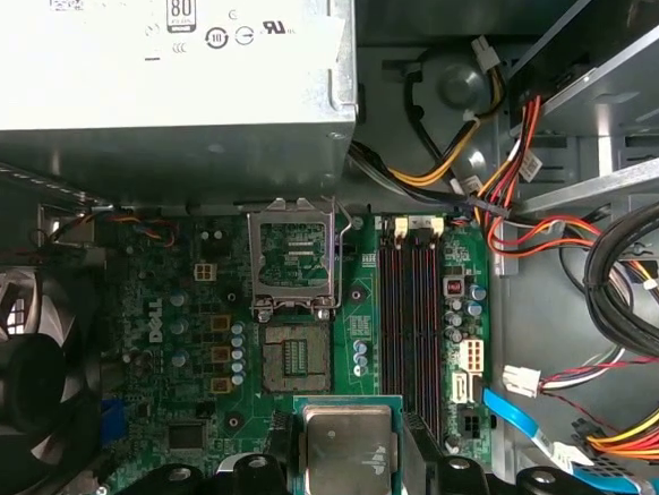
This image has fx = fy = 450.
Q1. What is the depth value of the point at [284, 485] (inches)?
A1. About 3.8 in

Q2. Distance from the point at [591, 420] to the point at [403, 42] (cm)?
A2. About 26.8 cm

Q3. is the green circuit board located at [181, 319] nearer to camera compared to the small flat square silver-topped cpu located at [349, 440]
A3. No

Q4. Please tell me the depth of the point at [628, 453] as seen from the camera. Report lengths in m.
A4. About 0.230 m

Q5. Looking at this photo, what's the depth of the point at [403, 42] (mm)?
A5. About 284 mm

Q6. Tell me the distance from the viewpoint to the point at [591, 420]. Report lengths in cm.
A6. About 28.5 cm

